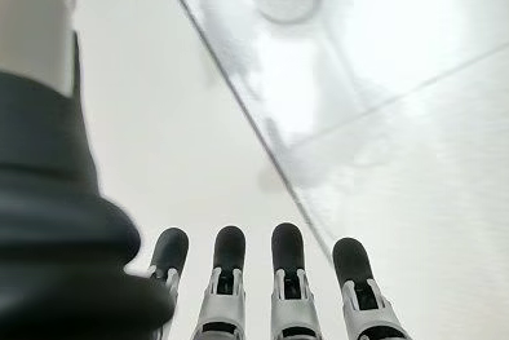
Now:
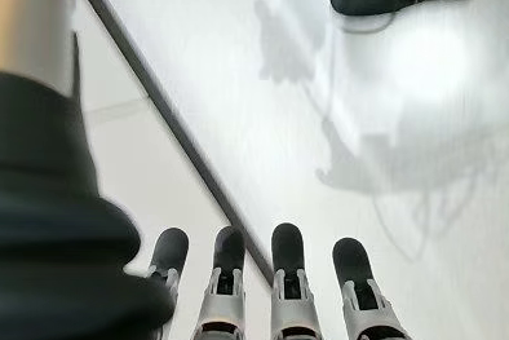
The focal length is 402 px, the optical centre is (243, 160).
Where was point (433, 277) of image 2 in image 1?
[449, 173]
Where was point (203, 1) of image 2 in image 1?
out of view
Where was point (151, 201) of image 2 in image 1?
[193, 67]
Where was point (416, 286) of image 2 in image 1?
[431, 182]
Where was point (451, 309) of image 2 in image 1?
[462, 204]
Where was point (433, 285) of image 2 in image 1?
[448, 181]
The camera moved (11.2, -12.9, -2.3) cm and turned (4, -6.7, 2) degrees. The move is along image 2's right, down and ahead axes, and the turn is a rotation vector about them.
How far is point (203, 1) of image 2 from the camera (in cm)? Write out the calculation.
Match in image 1: out of view, so can't triangulate
Depth ≈ 61.5 cm
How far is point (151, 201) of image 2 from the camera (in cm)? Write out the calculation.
Match in image 1: (193, 67)
Lens distortion: small
With the camera's turn undone = (193, 67) rotated by (-4, 6.7, -2) degrees = (238, 98)
Disparity in y = 98 − 201 = -103 px
Pixels from centre = 98 − 160 = -62 px
Depth = (focal length × move down − pixels from centre × move ahead) / disparity = (402 × (-12.9) − (-62) × (-2.3)) / (-103) = (-5185.8 − 142.6) / (-103) = -5328.4 / (-103) = 51.7 cm
